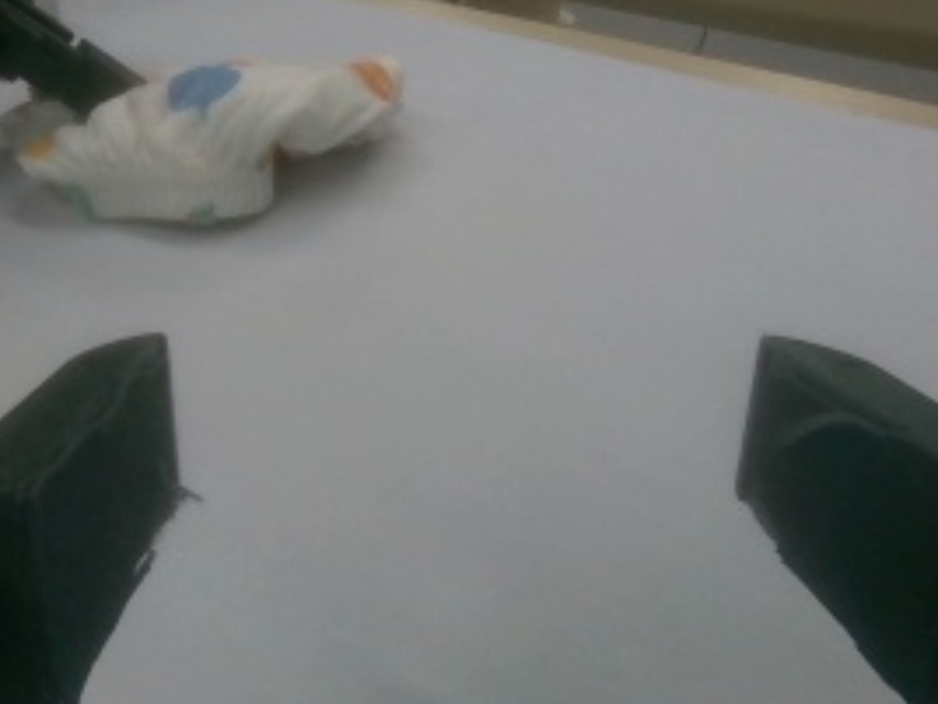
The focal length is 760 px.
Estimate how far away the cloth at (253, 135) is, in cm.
28.4
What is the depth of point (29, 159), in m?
0.278
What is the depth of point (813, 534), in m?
0.084
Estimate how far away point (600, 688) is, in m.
0.150
